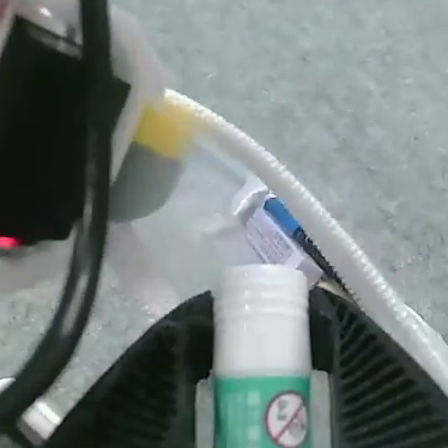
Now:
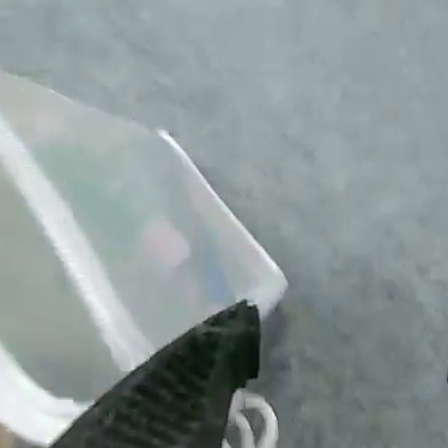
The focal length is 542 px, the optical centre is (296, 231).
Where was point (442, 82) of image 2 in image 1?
out of view
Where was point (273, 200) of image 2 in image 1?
out of view
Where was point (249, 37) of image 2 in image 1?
out of view
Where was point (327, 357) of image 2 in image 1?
out of view
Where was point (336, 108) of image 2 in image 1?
out of view
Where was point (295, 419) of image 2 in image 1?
out of view
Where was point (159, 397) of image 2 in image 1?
on the gripper
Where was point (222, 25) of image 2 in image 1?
out of view
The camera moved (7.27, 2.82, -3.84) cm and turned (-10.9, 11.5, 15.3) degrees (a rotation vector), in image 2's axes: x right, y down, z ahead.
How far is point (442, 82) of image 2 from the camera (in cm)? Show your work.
Match in image 1: out of view, so can't triangulate
Estimated depth ≈ 40.4 cm
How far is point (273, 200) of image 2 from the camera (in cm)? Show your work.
Match in image 1: out of view, so can't triangulate
Estimated depth ≈ 35.7 cm
